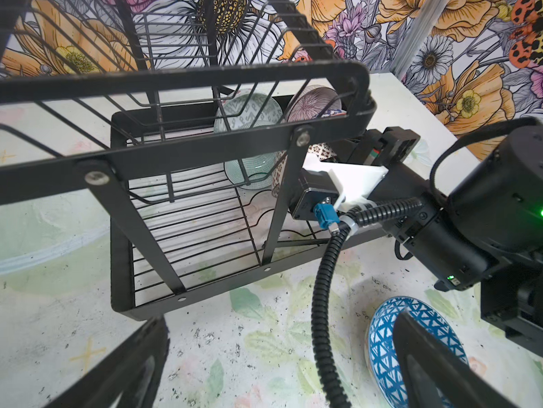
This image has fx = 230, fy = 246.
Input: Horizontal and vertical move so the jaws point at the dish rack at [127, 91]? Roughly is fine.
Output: 6 centimetres to the left and 8 centimetres up
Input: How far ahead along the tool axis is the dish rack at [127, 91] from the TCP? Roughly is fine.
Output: 4 centimetres
